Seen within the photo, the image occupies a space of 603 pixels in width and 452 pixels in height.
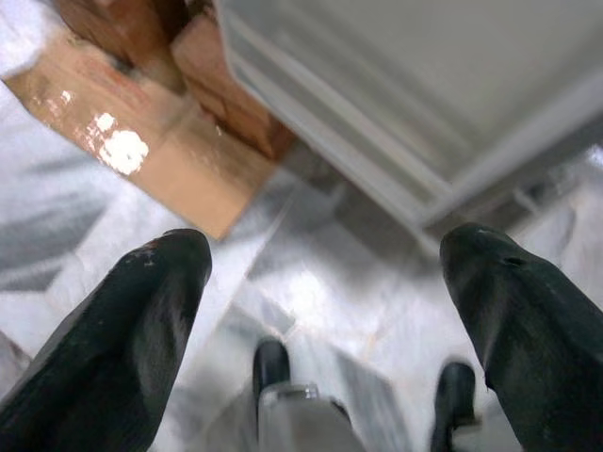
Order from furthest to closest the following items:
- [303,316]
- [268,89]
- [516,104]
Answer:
[303,316] → [268,89] → [516,104]

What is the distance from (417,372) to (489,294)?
27.62 inches

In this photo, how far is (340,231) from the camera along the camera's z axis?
2.505 feet

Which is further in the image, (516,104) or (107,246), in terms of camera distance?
(107,246)

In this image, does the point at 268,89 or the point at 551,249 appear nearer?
the point at 268,89

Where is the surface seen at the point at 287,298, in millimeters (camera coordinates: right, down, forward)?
(-29, 137, 727)

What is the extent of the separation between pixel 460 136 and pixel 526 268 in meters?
0.307

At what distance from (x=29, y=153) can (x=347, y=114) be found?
2.295 ft

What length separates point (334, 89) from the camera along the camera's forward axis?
0.405 m

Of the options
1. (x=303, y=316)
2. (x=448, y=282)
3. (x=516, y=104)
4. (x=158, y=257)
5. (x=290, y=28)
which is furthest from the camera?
(x=303, y=316)

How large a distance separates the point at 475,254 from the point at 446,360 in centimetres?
71.6

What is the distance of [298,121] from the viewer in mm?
495

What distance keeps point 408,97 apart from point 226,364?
21.98 inches

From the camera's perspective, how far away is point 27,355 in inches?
26.50

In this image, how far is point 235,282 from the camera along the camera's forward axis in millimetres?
728

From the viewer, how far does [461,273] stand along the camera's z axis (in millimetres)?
91

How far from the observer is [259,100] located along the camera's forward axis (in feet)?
1.704

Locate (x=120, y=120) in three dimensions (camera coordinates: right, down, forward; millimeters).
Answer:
(-383, -222, 799)

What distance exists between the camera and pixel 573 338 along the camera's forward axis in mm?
58

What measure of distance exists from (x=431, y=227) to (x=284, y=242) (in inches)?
13.21

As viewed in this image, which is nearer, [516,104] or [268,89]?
[516,104]

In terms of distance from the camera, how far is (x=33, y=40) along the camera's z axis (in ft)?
2.781

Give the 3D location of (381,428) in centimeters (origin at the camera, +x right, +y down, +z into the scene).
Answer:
(14.0, 36.3, 68.1)
